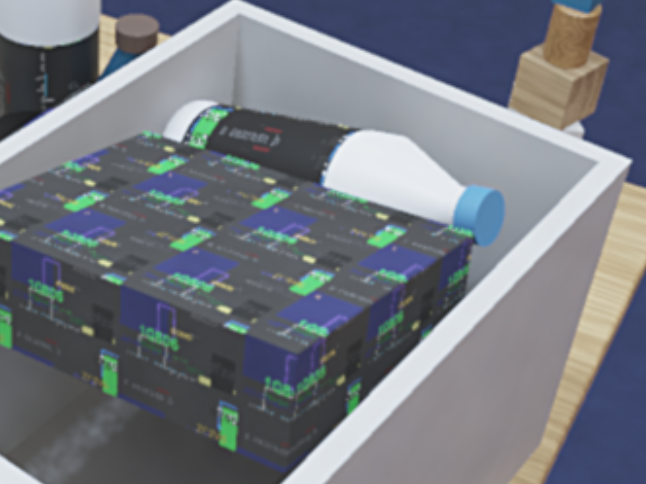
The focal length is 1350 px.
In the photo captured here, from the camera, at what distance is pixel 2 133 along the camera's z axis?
0.897 metres

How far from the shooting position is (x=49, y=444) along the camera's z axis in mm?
824

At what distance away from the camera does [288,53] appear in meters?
0.822

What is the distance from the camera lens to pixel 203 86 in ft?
2.719

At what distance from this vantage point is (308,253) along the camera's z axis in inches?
25.48

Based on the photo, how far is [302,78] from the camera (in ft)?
2.710

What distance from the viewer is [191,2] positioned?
2902mm

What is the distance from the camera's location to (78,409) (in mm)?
850
